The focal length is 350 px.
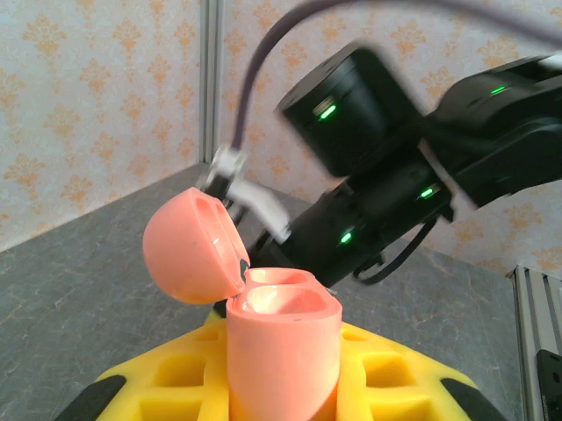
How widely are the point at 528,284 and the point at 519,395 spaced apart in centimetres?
25.2

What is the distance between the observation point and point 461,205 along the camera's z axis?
2.130ft

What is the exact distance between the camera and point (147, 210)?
0.652 metres

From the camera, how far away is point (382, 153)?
20.6cm

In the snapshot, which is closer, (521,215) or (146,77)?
(521,215)

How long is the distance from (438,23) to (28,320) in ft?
2.397

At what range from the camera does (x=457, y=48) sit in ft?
1.835

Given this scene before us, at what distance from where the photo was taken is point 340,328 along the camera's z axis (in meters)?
0.065

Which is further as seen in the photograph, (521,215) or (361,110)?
(521,215)

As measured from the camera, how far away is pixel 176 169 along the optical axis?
0.831 m

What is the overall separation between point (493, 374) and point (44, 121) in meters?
0.726

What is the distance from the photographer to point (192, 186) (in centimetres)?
75.5

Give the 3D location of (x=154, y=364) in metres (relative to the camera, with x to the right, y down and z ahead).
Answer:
(-0.024, 0.030, 0.068)

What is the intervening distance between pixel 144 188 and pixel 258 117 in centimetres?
29.7

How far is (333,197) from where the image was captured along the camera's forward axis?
0.781ft

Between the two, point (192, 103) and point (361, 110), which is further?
point (192, 103)

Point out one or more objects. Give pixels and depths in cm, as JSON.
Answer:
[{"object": "well", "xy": [290, 296], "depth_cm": 7.8}, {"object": "open coral case", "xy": [283, 342], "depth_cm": 5.8}]

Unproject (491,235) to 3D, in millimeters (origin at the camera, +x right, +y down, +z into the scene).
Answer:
(404, 46, 644)
